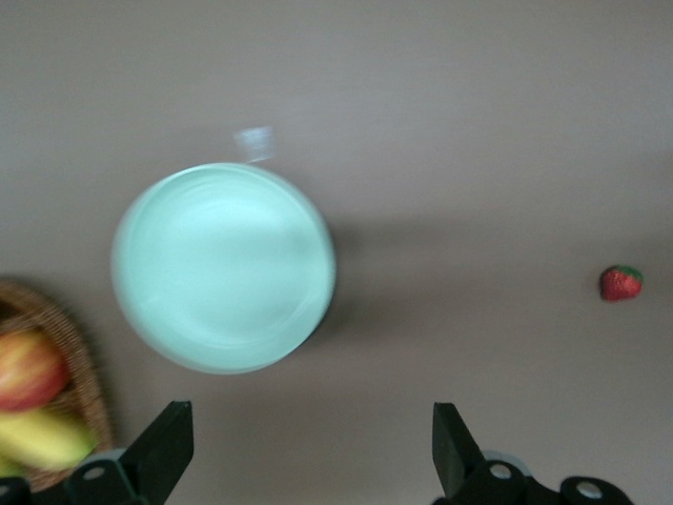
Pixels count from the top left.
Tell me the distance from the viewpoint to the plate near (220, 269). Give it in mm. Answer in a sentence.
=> Seen from the camera, the plate near (220, 269) lies at a depth of 397 mm.
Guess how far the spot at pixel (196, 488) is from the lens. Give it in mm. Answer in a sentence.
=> The distance between the lens and the spot at pixel (196, 488) is 458 mm.
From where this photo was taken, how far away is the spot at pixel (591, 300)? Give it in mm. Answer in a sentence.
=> From the viewpoint of this photo, the spot at pixel (591, 300) is 414 mm away.
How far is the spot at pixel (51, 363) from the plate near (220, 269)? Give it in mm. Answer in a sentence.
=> The distance from the spot at pixel (51, 363) to the plate near (220, 269) is 176 mm.
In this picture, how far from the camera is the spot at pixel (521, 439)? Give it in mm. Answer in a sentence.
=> The range from the camera to the spot at pixel (521, 439) is 446 mm.
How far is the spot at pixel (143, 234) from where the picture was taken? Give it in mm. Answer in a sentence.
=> The z-distance from the camera to the spot at pixel (143, 234) is 381 mm.
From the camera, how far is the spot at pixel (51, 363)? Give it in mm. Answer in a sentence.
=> The depth of the spot at pixel (51, 363) is 375 mm.
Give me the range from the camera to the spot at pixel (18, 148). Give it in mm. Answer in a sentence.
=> Along the camera's viewing axis, the spot at pixel (18, 148) is 381 mm out.
